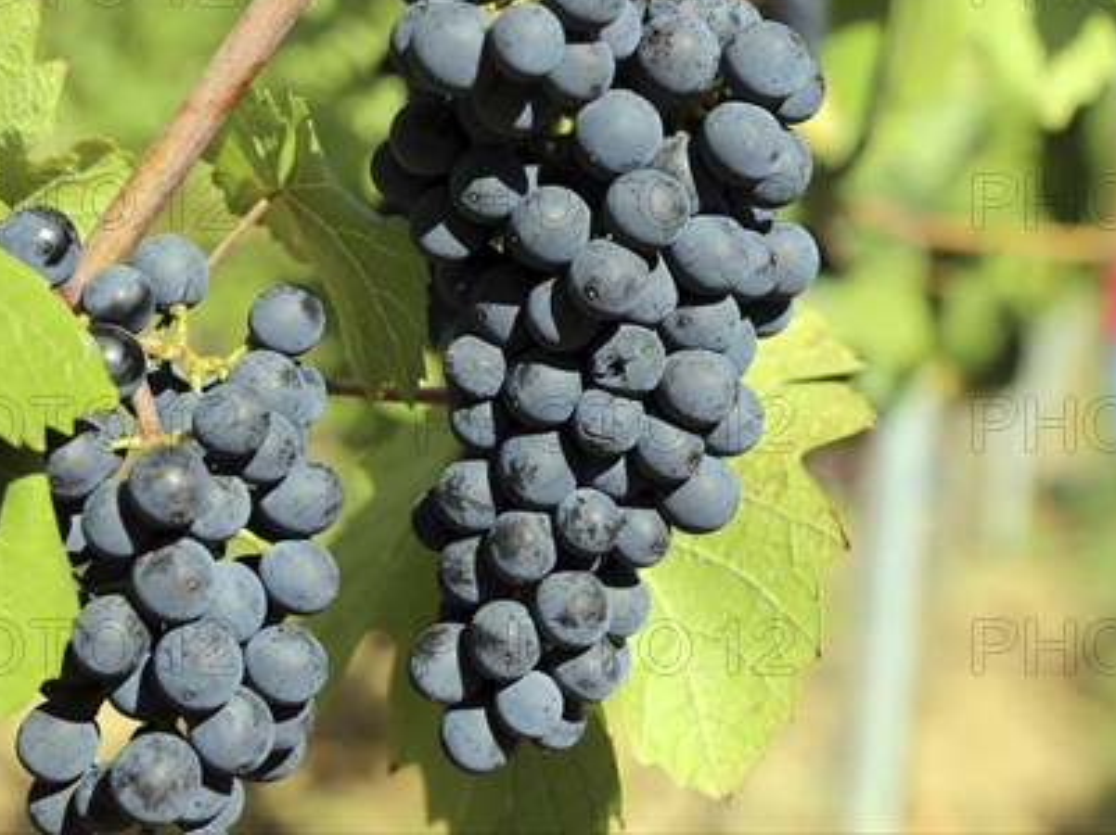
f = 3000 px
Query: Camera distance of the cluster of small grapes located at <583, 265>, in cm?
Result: 47.1 centimeters.
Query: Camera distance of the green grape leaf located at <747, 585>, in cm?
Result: 53.9 centimeters.
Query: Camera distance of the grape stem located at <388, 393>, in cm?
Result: 53.9 centimeters.
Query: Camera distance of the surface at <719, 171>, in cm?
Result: 47.8 centimeters.
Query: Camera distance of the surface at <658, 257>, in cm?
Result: 48.1 centimeters.
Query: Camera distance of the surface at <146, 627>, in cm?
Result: 46.5 centimeters.
